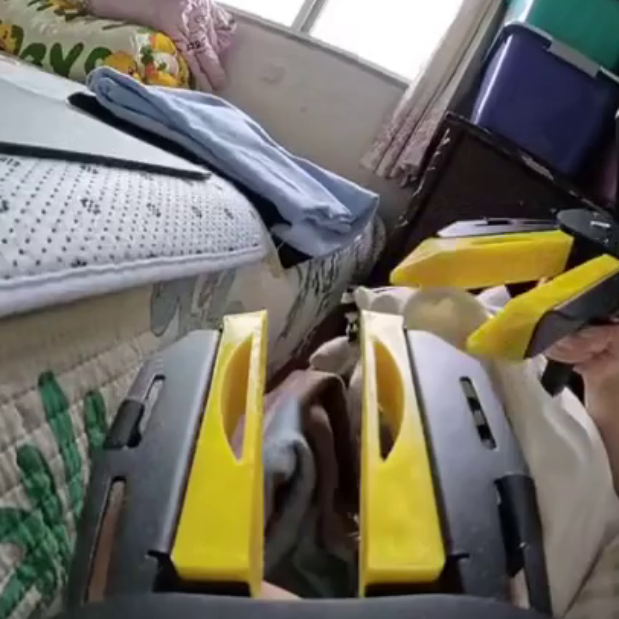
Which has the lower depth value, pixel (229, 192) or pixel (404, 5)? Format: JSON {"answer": "pixel (229, 192)"}
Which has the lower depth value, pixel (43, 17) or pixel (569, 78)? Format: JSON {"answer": "pixel (569, 78)"}
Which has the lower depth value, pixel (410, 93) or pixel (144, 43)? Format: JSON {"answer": "pixel (144, 43)"}
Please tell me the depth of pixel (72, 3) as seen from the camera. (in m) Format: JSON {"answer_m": 1.9}
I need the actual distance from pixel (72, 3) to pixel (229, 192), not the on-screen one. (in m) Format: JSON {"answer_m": 2.4}
